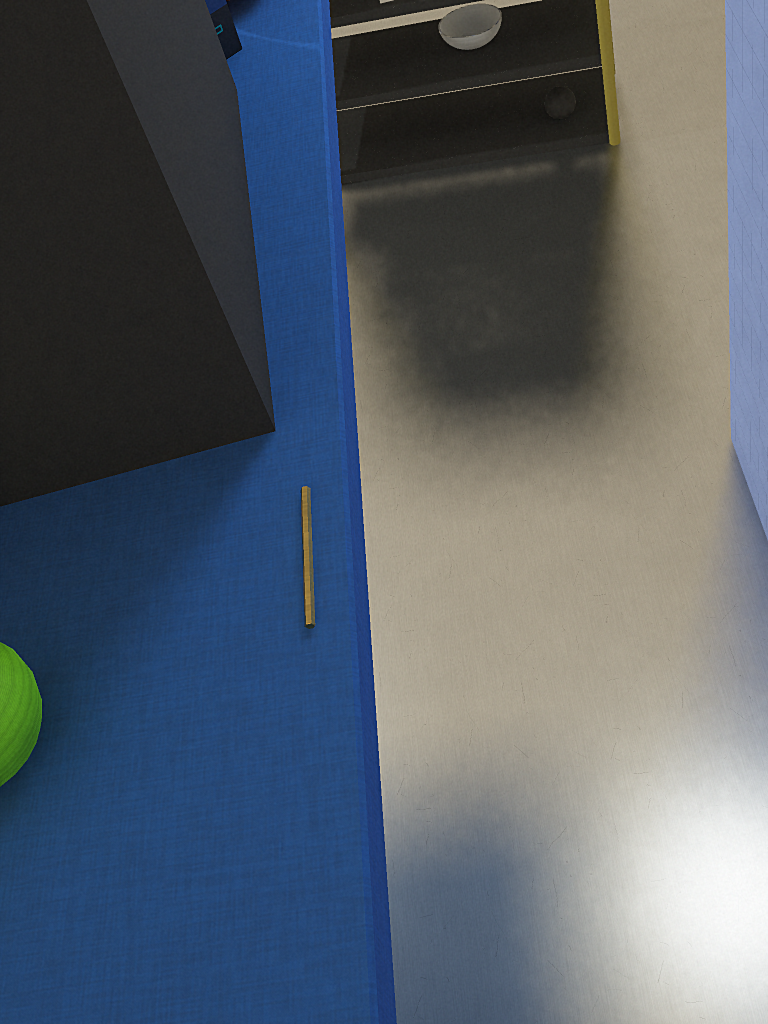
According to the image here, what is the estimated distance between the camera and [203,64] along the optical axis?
58.8cm

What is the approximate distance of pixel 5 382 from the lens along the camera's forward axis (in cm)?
46.7

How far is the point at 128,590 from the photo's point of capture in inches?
18.43

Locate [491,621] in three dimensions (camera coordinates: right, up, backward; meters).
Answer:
(0.140, -0.142, -1.520)

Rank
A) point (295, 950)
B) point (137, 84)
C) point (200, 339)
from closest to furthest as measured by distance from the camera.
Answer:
point (295, 950) < point (137, 84) < point (200, 339)

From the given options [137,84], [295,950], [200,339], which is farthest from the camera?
[200,339]

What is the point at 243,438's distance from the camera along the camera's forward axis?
508 mm

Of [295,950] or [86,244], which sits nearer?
[295,950]

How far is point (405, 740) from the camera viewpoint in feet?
4.72

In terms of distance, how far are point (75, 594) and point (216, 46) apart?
0.35 meters

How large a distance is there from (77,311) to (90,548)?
3.97 inches

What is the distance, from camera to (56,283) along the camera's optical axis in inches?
17.16

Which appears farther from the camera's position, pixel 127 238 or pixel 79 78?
pixel 127 238

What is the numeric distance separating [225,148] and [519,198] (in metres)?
1.57

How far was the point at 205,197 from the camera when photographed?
48.6cm

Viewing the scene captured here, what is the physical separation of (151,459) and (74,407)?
1.70 inches

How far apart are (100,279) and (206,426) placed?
0.281ft

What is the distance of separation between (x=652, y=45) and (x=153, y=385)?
2.11 meters

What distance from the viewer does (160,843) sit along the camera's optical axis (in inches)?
15.44

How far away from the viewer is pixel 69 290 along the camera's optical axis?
0.44 m

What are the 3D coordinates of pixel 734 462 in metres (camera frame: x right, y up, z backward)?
(0.478, 0.067, -1.594)

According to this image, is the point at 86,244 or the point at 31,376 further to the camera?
the point at 31,376

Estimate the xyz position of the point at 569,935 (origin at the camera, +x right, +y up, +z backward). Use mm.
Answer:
(197, -450, -1242)
